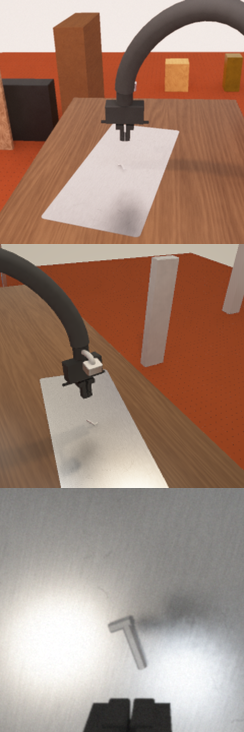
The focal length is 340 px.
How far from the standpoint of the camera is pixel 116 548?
23.2 centimetres

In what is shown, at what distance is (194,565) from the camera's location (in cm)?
22.6

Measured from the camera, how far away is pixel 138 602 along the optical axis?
0.233 m

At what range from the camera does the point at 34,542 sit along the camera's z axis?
239 millimetres

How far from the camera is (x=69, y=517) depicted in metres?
0.234

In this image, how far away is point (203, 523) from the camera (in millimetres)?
222

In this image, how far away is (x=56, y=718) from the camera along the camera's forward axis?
9.82 inches

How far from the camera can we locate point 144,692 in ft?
0.784
